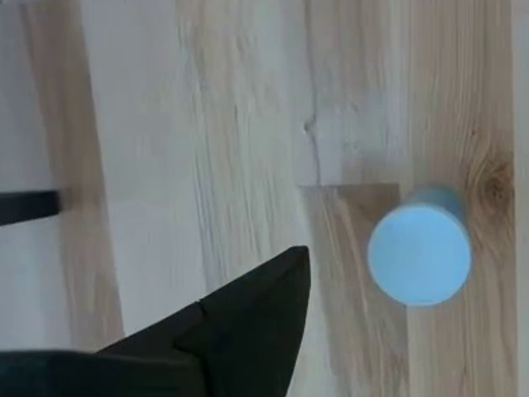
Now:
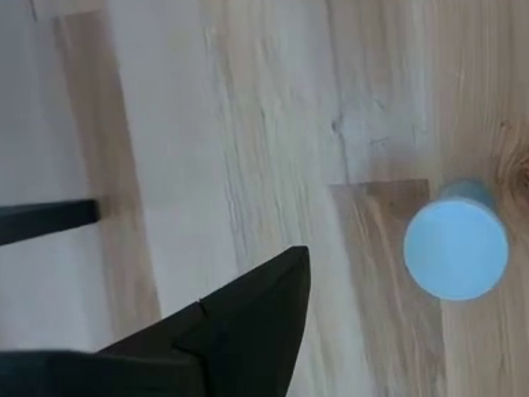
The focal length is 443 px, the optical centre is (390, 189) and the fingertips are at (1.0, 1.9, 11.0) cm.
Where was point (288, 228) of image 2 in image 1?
[257, 229]
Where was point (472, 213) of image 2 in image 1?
[439, 219]
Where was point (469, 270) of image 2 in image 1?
[435, 276]
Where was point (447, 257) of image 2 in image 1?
[411, 262]
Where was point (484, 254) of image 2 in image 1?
[449, 260]
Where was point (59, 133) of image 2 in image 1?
[22, 120]
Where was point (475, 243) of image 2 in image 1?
[441, 249]
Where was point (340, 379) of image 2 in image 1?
[303, 382]
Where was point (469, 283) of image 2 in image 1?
[434, 288]
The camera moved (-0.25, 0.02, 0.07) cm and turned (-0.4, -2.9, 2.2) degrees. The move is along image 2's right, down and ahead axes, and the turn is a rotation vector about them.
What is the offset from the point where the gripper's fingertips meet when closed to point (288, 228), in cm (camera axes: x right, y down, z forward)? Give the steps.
In image 1: (257, 229)
Lens distortion: small
Without the rotation = (257, 229) rotated by (0.4, 2.9, -2.2) degrees = (283, 230)
Parallax in x = 283 - 288 = -5 px, too small to triangulate
Depth ≈ 18.7 cm
Right of the camera = (x - centre x) * depth / focal length = (288 - 390) * 18.7 / 443 = -4.3 cm
Down from the camera = (y - centre y) * depth / focal length = (228 - 189) * 18.7 / 443 = 1.6 cm
Offset = (right, down, depth) - fingertips = (-4.3, 1.6, 18.7) - (1.0, 1.9, 11.0) = (-5.3, -0.3, 7.7) cm
Between the fingers? no
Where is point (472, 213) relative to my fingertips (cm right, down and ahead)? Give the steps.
In image 1: (439, 219)
Lens distortion: small
Without the rotation = (439, 219) rotated by (0.4, 2.9, -2.2) degrees = (463, 214)
Parallax in x = 463 - 472 = -9 px, too small to triangulate
Depth ≈ 10.8 cm
Right of the camera = (x - centre x) * depth / focal length = (472 - 390) * 10.8 / 443 = 2.0 cm
Down from the camera = (y - centre y) * depth / focal length = (213 - 189) * 10.8 / 443 = 0.6 cm
Offset = (right, down, depth) - fingertips = (2.0, 0.6, 10.8) - (1.0, 1.9, 11.0) = (1.0, -1.3, -0.2) cm
Between the fingers? maybe
